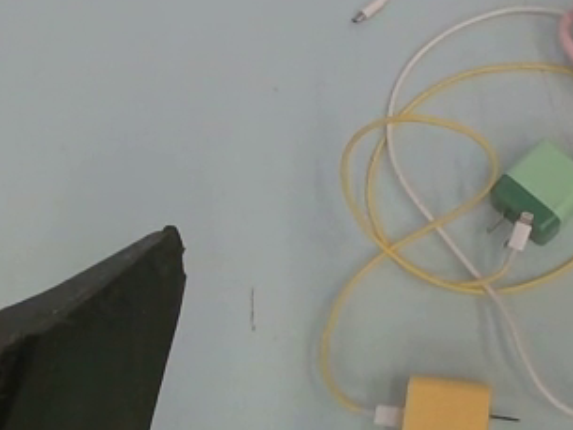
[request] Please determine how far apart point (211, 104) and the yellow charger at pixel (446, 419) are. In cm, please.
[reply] 25.5
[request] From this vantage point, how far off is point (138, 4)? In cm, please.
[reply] 54.6
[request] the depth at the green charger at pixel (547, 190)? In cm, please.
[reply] 38.1
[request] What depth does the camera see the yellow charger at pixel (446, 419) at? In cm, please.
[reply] 35.9
